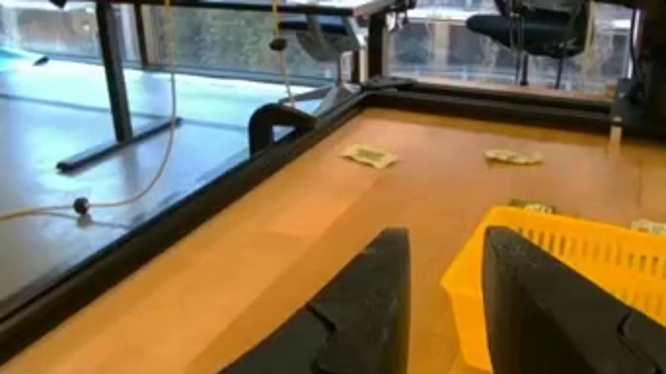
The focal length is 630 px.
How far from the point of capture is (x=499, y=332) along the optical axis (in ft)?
0.30

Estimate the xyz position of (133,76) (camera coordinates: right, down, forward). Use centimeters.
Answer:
(-120.7, -67.4, 387.3)

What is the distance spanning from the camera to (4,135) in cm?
327.1

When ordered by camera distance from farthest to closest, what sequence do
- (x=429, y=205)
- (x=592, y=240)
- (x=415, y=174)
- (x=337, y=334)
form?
(x=415, y=174), (x=429, y=205), (x=592, y=240), (x=337, y=334)

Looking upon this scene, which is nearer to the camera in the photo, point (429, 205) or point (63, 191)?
point (429, 205)

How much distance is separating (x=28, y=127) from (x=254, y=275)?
3292 mm

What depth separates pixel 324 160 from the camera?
0.66 meters

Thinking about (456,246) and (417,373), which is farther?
(456,246)

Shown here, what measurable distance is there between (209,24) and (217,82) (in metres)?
0.37

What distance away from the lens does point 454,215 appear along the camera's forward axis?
1.757ft

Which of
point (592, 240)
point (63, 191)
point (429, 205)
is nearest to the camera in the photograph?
point (592, 240)

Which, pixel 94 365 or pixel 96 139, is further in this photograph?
pixel 96 139

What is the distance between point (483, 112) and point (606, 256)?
1.313 ft

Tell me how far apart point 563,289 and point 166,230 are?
453 mm

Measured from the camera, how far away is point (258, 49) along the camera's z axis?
3.48m

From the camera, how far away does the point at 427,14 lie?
125.43 inches

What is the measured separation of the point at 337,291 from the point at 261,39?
11.436 ft

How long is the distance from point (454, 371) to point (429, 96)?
0.51 meters

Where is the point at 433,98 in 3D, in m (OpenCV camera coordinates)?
(0.130, -0.115, 0.803)

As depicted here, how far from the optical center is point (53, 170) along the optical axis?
2.84m

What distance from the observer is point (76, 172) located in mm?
2806

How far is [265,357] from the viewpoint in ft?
0.21

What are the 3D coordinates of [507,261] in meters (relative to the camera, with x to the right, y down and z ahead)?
(0.025, 0.011, 0.089)
